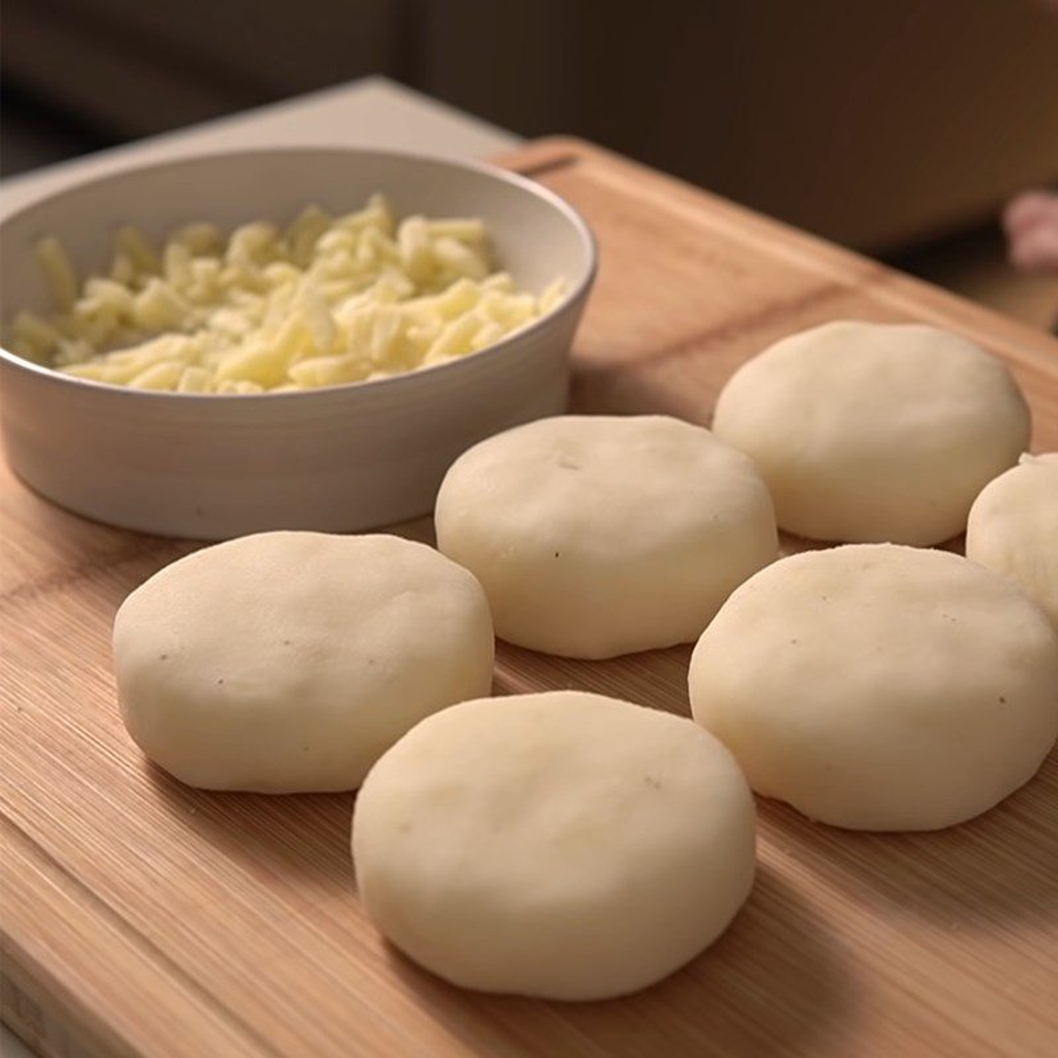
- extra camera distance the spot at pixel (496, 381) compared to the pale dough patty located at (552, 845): 14.2cm
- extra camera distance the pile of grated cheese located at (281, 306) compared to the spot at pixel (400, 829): 16.9cm
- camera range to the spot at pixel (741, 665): 49.7cm
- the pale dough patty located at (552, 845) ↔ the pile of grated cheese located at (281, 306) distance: 21.3cm
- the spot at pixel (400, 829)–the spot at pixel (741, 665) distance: 7.6cm
